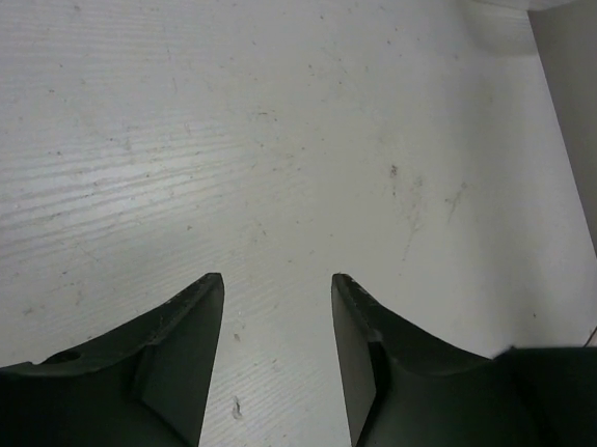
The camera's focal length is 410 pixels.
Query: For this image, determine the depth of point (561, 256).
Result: Approx. 48.7cm
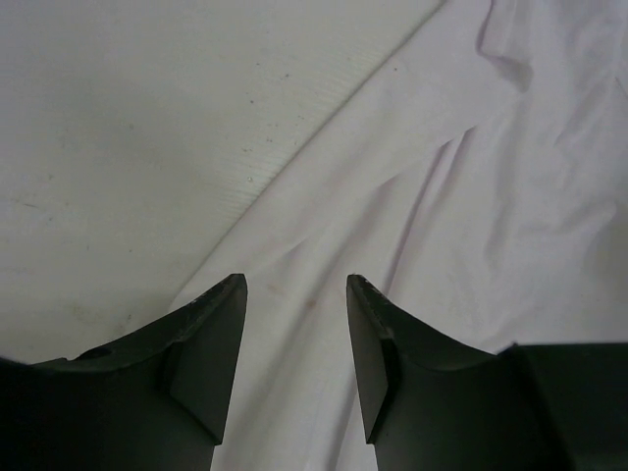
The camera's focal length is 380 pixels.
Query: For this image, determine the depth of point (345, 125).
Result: Approx. 23.9cm
